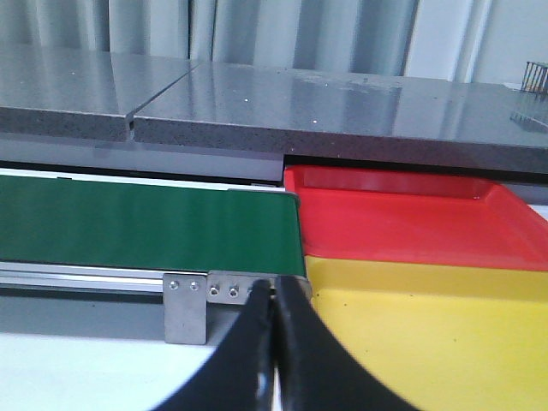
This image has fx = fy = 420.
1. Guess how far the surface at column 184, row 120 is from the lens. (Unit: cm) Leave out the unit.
60.5
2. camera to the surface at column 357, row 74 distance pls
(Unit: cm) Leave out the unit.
115.8
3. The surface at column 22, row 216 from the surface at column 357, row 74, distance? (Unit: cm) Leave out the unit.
96.9
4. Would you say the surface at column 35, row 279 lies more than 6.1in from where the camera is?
yes
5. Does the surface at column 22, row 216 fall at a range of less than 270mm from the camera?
no
